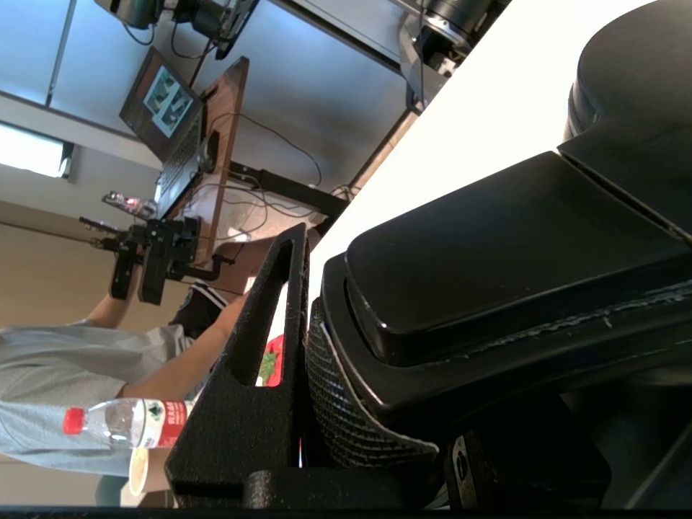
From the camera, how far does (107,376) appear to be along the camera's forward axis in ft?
3.248

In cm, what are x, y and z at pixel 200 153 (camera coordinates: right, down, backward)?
(-37.8, -27.2, -118.8)

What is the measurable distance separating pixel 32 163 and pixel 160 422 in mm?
4038

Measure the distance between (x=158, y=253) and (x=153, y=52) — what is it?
23.11 inches

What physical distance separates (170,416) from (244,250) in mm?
808

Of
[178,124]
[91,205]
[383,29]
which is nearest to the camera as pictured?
[178,124]

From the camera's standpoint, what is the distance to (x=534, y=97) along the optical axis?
1.181 ft

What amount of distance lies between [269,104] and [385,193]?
1.385 metres

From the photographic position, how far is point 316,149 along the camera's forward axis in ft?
6.344

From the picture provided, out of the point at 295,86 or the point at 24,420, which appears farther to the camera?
the point at 295,86

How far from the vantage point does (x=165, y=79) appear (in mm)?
1289

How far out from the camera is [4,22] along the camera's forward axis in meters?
1.261

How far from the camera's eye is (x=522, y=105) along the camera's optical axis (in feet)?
1.202

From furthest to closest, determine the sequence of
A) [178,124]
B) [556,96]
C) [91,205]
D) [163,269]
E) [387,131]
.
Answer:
[91,205]
[387,131]
[178,124]
[163,269]
[556,96]

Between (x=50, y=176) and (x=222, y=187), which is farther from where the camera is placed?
(x=50, y=176)

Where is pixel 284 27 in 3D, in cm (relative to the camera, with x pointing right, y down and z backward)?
(-20.4, -75.8, -151.8)

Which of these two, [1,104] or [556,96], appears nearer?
[556,96]

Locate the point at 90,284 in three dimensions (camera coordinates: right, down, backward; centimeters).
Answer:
(-155.8, 15.1, -275.3)

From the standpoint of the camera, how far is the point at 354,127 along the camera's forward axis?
6.206 feet

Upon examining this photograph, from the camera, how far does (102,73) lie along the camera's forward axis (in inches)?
55.96

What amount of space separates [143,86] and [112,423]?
43.28 inches

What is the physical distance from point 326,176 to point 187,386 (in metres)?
1.283

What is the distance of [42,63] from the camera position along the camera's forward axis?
1372mm
